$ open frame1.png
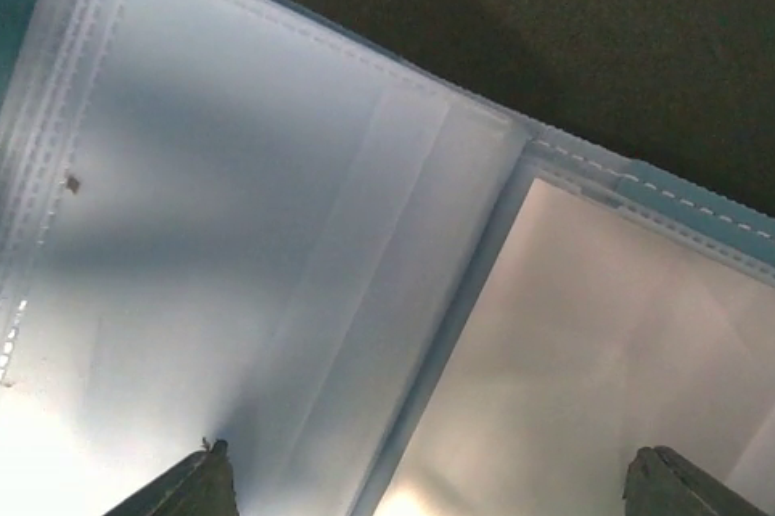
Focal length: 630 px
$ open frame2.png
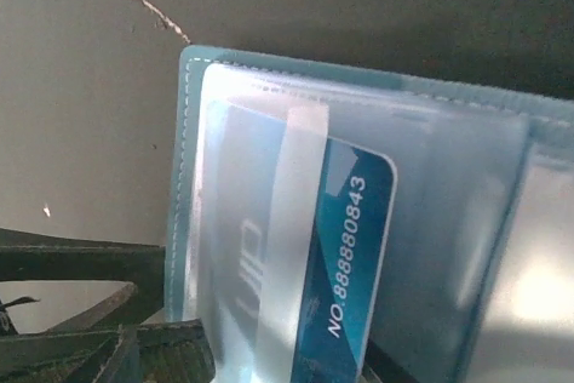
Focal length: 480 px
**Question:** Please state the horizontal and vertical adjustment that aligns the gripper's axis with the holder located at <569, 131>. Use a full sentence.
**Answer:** Relative to where the gripper currently aims, the holder located at <569, 131> lies 1.8 inches right and 2.0 inches up.

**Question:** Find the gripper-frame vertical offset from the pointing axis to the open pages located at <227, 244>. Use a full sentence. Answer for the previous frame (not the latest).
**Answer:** In gripper coordinates, the vertical delta from the gripper's pointing axis to the open pages located at <227, 244> is 1.3 inches up.

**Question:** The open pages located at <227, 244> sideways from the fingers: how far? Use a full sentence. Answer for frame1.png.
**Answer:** The lateral move that lines the hand up with the open pages located at <227, 244> is 1.2 inches left.

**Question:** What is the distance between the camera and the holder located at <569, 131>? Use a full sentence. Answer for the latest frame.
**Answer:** From where the picture was taken, the holder located at <569, 131> is about 2.6 inches away.

